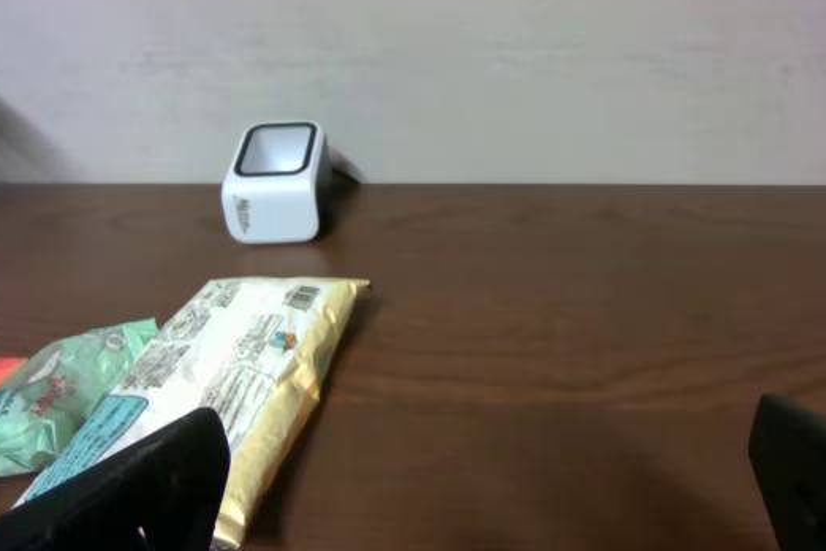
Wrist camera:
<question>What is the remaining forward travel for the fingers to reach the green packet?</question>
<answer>0.142 m</answer>
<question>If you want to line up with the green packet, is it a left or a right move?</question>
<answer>left</answer>
